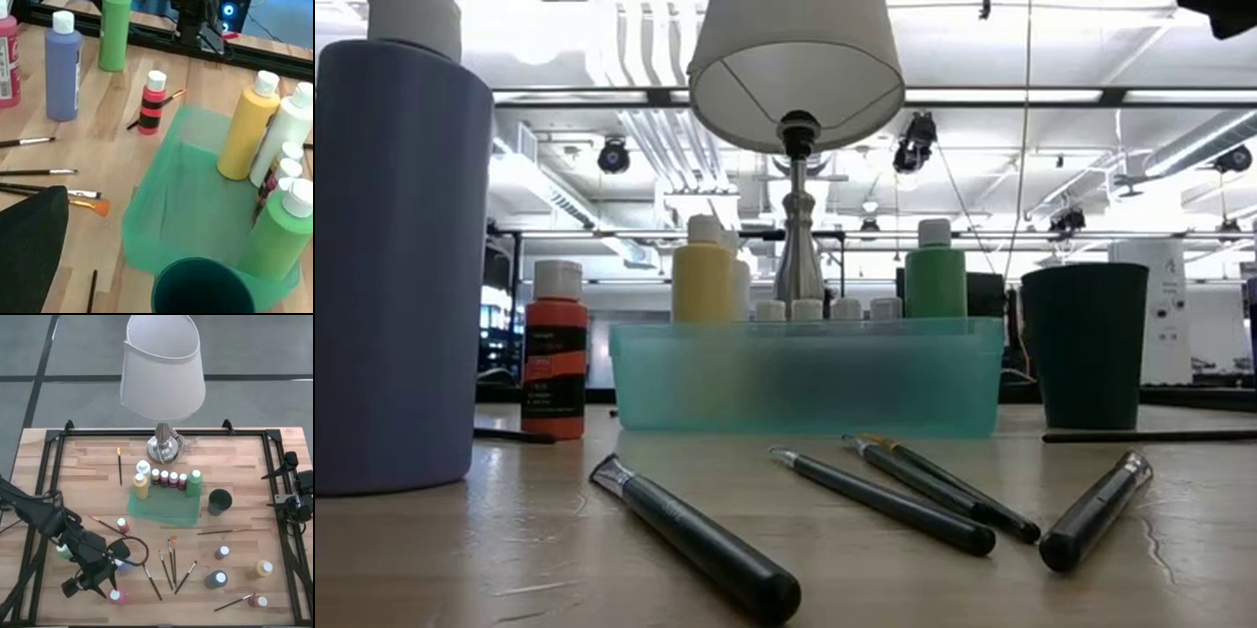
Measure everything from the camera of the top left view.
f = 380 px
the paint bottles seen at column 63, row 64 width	4.7 cm.
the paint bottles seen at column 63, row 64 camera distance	52.8 cm.
